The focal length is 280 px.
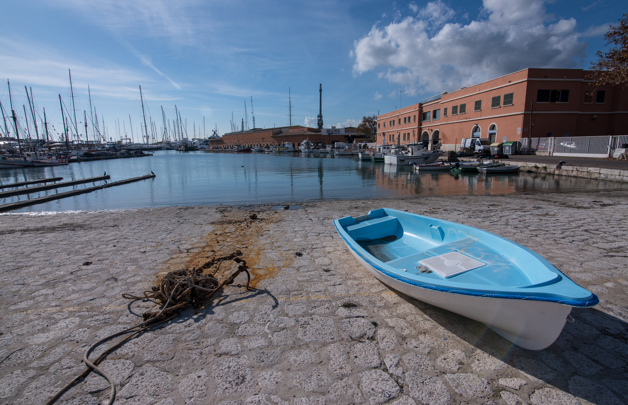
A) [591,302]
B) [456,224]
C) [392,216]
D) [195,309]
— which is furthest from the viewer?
[392,216]

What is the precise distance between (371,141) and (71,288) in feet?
241

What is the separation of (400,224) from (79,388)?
14.1 feet

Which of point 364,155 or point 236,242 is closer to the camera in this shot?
point 236,242

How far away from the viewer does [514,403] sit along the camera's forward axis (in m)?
1.85

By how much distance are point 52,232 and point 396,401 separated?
7574mm

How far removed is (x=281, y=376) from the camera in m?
2.12

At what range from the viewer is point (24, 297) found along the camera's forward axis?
329 centimetres

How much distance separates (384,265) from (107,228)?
6538mm

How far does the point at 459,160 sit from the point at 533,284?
88.2 feet

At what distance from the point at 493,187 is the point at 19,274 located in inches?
684

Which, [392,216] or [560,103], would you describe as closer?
[392,216]

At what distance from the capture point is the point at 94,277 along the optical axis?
12.5 feet

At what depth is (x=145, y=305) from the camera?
3.12m

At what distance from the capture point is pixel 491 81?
28.8 meters

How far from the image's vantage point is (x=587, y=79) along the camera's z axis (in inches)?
971

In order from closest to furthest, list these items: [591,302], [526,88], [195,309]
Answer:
[591,302] → [195,309] → [526,88]

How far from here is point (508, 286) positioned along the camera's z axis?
7.45ft

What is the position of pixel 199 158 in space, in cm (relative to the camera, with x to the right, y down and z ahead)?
(-2260, -867, 5500)

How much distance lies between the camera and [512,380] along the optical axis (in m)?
2.04

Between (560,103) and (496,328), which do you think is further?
(560,103)

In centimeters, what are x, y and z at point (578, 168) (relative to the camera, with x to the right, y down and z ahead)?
(1478, -188, 1555)

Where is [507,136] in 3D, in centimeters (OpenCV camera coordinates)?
(1877, -639, 2709)
